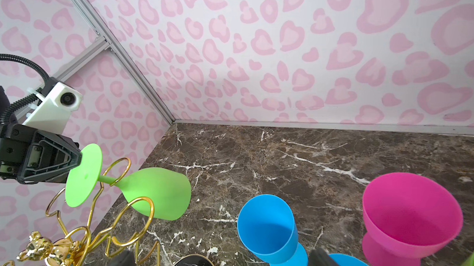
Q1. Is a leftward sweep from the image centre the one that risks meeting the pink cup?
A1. No.

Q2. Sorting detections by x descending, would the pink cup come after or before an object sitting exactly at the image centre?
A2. Before.

